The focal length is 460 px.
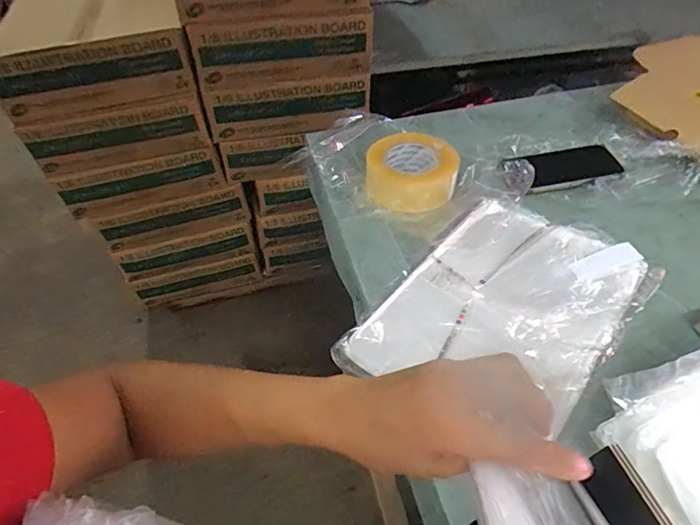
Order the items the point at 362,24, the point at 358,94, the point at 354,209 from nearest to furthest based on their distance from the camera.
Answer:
1. the point at 354,209
2. the point at 362,24
3. the point at 358,94

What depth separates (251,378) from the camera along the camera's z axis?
1.106 ft

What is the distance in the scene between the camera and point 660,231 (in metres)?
0.622

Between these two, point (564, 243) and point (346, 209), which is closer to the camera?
point (564, 243)

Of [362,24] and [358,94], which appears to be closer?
[362,24]

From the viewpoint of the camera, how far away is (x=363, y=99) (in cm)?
121.8

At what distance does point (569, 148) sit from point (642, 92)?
0.168 m

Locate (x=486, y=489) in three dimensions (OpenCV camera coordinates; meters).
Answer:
(0.067, 0.111, 0.223)

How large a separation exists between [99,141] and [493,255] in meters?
1.104

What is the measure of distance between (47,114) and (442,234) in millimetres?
1118

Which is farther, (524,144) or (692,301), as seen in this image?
(524,144)

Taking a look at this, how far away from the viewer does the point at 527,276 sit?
564 millimetres

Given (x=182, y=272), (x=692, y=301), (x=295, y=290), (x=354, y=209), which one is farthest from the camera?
(x=295, y=290)

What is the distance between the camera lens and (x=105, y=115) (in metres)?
1.189

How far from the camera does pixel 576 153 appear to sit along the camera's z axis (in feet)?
2.356

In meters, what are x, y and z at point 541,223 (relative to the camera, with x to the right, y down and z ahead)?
(0.254, -0.052, 0.608)

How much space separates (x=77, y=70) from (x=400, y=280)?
109.4 cm

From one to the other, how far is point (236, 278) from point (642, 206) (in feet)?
4.199

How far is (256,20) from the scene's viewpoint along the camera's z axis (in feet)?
3.614

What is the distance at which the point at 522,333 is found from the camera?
0.473 meters

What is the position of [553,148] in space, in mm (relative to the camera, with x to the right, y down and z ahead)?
(325, -182, 730)

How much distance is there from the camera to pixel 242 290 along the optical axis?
5.557 ft

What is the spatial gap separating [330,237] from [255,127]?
72.1 cm
